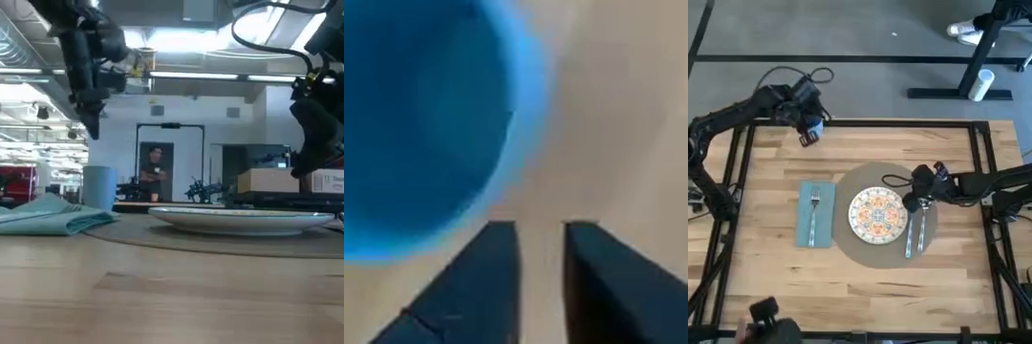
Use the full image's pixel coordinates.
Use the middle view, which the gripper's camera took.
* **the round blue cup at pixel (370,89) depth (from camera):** 259 mm.
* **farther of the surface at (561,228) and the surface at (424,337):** The surface at (561,228).
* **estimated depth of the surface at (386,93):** 266 mm.
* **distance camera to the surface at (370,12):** 244 mm.
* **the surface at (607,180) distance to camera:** 263 mm.
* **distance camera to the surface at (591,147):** 263 mm.
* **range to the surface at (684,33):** 254 mm.
